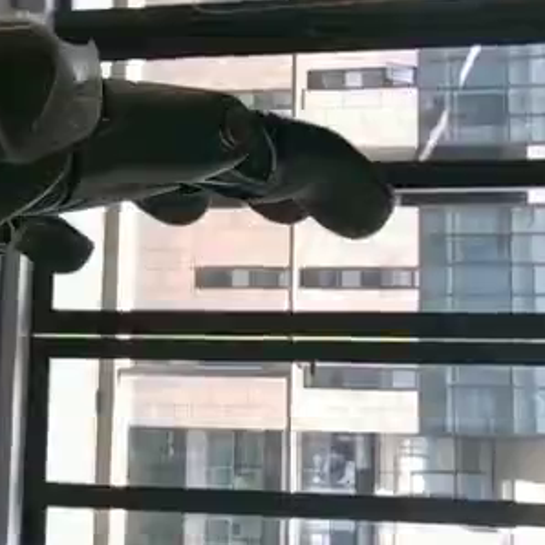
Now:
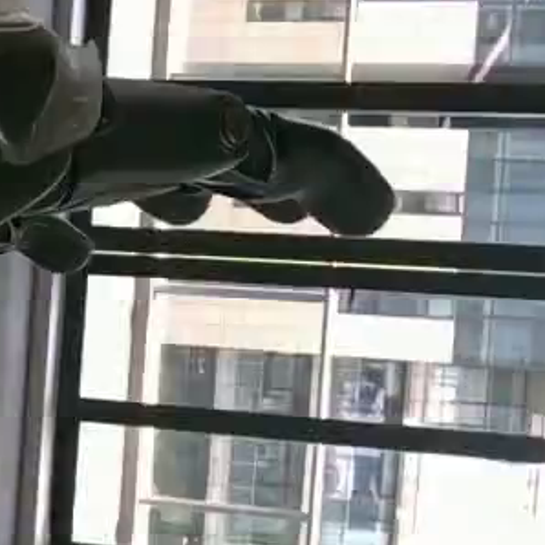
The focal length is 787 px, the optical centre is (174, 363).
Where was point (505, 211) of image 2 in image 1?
[459, 283]
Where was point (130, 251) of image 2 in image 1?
[94, 333]
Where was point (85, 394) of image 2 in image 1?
[51, 478]
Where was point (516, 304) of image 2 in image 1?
[476, 371]
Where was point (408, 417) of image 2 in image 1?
[380, 489]
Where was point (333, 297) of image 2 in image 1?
[296, 372]
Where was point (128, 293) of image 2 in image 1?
[93, 378]
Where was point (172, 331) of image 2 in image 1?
[139, 413]
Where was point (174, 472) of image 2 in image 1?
out of view
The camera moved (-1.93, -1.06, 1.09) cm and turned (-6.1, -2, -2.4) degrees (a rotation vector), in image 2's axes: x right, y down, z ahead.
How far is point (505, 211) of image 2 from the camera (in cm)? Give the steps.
Match in image 1: (459, 283)
Lens distortion: small
Without the rotation = (459, 283) rotated by (6.1, 2, 2.4) degrees = (500, 208)
Shift in x = 500 - 505 = -5 px, too small to triangulate
Depth: about 202.6 cm
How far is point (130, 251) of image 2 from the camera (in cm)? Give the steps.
Match in image 1: (94, 333)
Lens distortion: small
Without the rotation = (94, 333) rotated by (6.1, 2, 2.4) degrees = (124, 246)
Shift in x = 124 - 130 = -6 px, too small to triangulate
Depth: about 234.1 cm
